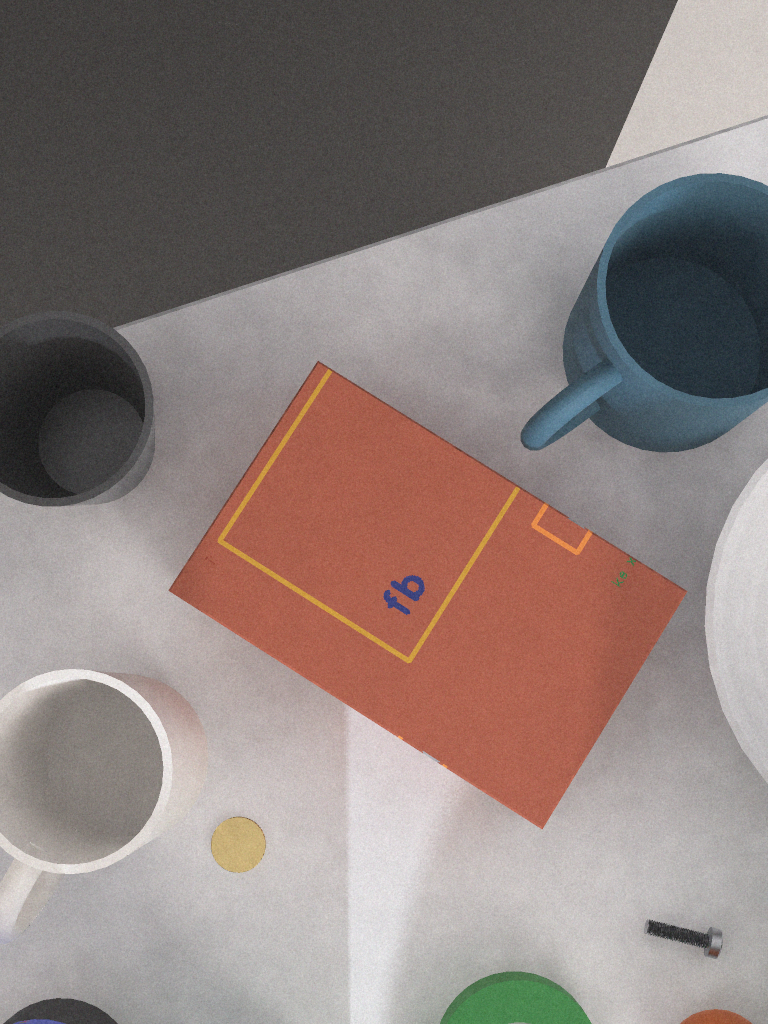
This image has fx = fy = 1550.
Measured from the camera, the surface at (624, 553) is 55.7cm away.
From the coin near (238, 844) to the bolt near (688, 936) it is 17.7cm.
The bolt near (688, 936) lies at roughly 59.5cm from the camera.
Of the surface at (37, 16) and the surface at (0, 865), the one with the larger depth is the surface at (37, 16).
